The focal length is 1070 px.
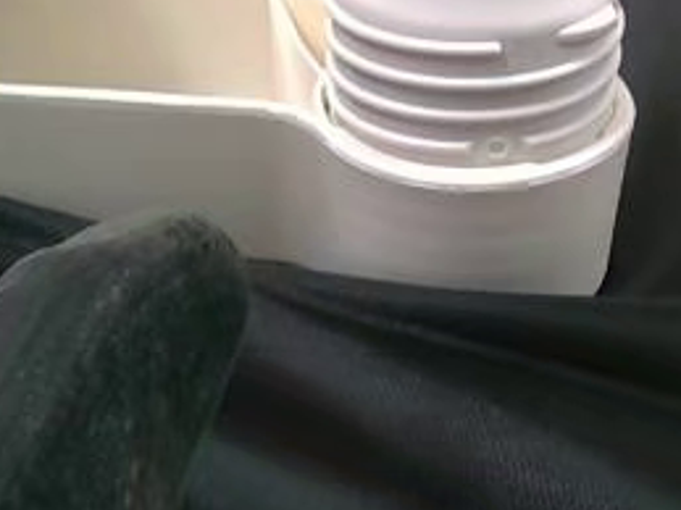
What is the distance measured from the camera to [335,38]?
0.15 meters

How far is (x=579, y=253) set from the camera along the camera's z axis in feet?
0.51

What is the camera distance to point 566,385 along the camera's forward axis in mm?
151

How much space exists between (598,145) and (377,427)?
0.05 m

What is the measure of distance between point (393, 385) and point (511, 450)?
19 millimetres

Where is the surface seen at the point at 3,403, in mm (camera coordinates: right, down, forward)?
(-20, 9, 68)

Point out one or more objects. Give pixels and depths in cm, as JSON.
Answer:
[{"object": "threaded socket", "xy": [479, 103], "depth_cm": 14.3}]

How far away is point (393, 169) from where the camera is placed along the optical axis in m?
0.15

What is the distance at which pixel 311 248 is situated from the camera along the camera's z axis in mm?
169

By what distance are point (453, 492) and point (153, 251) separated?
0.231ft

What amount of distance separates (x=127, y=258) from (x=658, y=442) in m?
0.09

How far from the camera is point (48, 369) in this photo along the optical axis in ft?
0.23

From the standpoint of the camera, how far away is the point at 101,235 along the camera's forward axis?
94 millimetres

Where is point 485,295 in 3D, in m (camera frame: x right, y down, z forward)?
(0.021, 0.006, 0.154)

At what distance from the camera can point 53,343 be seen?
2.85 inches
